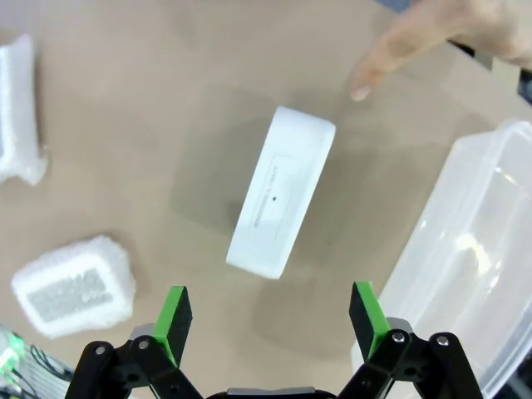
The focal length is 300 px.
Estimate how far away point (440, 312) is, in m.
0.329
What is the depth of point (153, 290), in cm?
32.4
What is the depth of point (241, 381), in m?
0.356
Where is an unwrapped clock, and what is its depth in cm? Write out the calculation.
Location: (282, 191)
Edge pixels: (251, 272), (308, 114)
Size in the image = √((308 - 251)² + (272 - 114)²) = 168 px
Real size ≈ 13.1 cm
Distance from the camera = focal length · real size / size in the image = 300 · 13.1 / 168 = 23.4 cm
